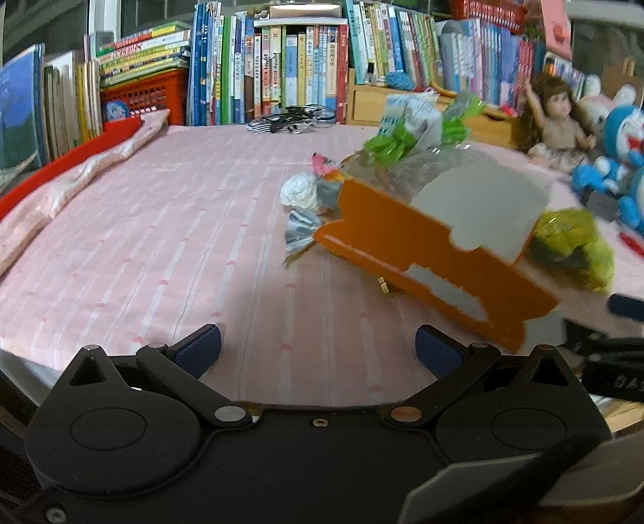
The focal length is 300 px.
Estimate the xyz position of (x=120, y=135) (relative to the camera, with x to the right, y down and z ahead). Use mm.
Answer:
(-387, -232, 456)

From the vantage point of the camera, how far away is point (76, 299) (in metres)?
0.16

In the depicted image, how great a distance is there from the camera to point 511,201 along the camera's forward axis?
0.569ft

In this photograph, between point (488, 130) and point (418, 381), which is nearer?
point (418, 381)

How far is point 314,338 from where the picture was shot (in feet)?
0.53

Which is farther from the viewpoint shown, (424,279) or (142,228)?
(142,228)

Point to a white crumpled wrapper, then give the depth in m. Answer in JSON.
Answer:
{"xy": [300, 192], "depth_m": 0.244}

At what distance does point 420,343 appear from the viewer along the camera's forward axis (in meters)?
0.14

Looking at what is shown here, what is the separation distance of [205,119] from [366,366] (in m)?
0.64

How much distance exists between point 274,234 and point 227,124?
1.674 ft

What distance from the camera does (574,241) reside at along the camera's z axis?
0.18 metres

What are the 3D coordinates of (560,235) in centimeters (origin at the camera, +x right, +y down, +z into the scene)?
(19.8, -1.6, 18.9)

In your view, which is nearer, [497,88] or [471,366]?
[471,366]

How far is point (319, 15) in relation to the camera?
0.51m

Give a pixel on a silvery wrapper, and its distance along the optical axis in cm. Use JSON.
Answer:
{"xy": [300, 232], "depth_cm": 22.5}

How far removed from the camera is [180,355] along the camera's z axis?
10.0 cm

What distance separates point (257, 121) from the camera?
545 millimetres

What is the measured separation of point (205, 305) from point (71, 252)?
0.532ft

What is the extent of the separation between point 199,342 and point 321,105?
2.067 ft
